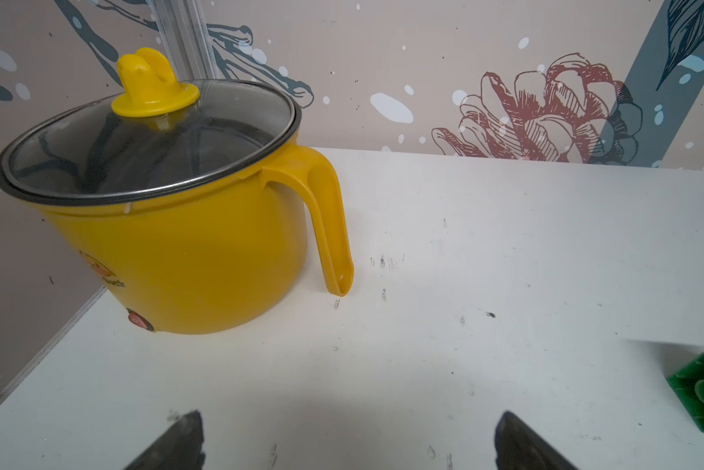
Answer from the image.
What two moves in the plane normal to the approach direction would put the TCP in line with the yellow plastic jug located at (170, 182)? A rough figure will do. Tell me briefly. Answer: Roughly 83 millimetres left and 55 millimetres up.
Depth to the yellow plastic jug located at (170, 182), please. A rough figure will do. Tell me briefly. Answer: Depth: 140 millimetres.
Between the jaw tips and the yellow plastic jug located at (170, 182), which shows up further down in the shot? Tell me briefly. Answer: The jaw tips are further down in the shot.
